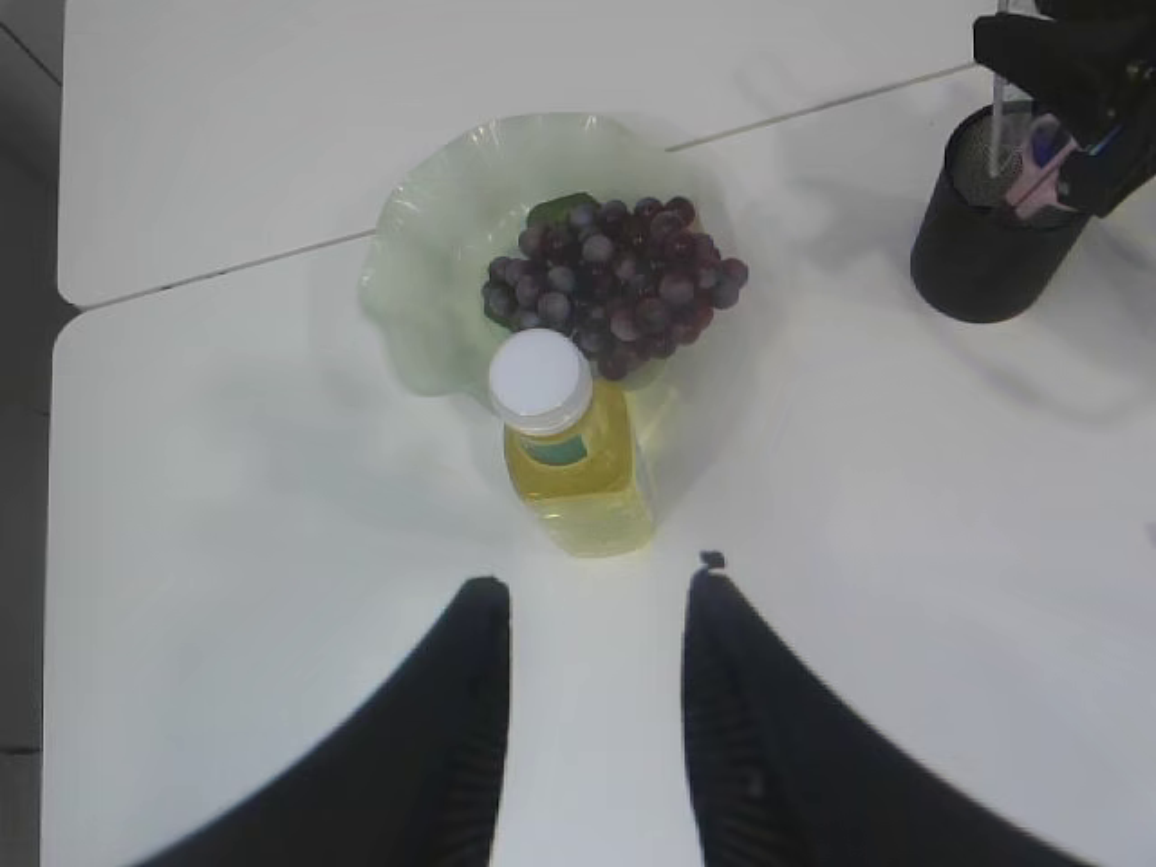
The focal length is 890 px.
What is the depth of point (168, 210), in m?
0.688
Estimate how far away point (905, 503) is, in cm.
50.7
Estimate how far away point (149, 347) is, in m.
0.642
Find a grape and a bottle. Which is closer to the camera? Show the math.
Grape: at (676, 289), depth ≈ 47.2 cm
Bottle: at (571, 450), depth ≈ 38.5 cm
Depths: 38.5 < 47.2
Answer: bottle
